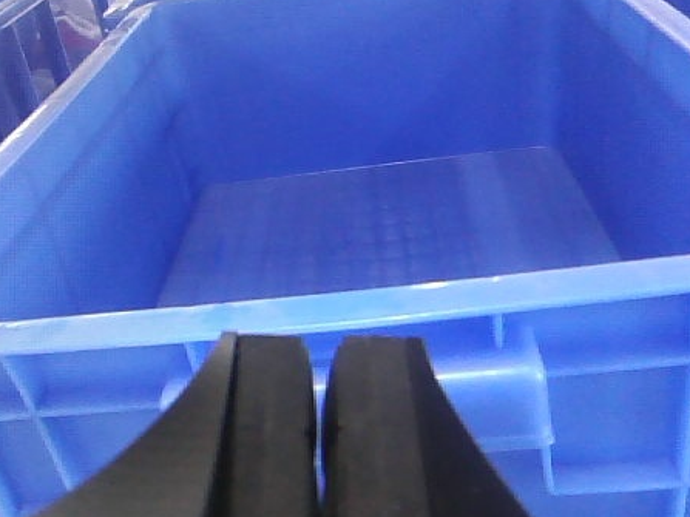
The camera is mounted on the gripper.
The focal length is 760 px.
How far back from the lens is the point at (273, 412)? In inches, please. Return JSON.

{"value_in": 3.8}

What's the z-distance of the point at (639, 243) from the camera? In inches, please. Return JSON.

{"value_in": 17.0}

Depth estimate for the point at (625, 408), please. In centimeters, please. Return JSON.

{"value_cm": 23.0}

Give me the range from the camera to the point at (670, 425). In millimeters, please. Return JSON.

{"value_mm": 235}

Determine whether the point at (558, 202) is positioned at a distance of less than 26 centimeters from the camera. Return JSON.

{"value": false}

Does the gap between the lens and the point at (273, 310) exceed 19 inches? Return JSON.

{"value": false}

